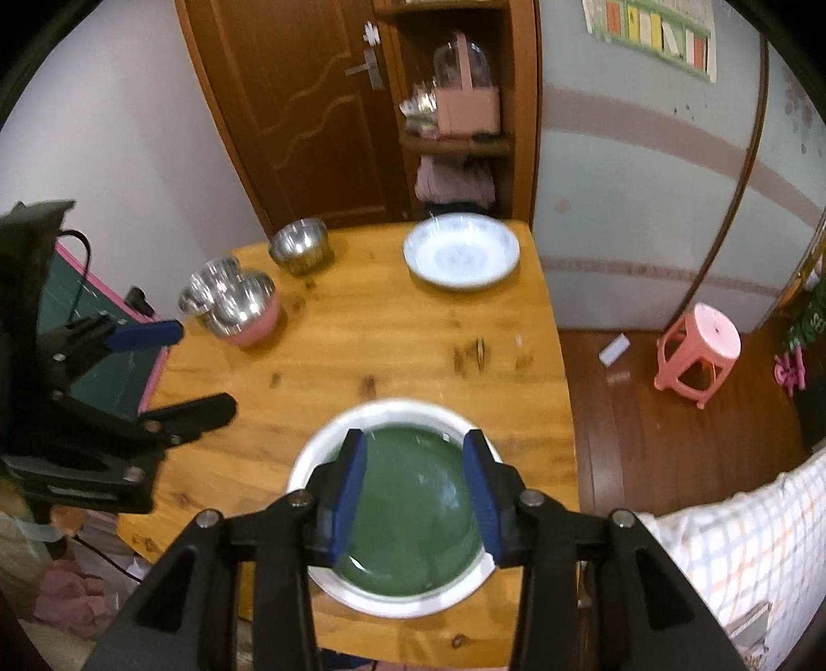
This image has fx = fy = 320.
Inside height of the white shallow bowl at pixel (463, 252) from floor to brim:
2.4 cm
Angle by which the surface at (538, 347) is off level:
0 degrees
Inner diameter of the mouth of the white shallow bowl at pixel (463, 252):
16.6 cm
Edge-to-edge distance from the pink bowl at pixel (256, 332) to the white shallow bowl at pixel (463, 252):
19.7 cm
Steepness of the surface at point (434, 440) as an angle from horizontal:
4 degrees
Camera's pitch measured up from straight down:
38 degrees
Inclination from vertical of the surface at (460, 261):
89 degrees
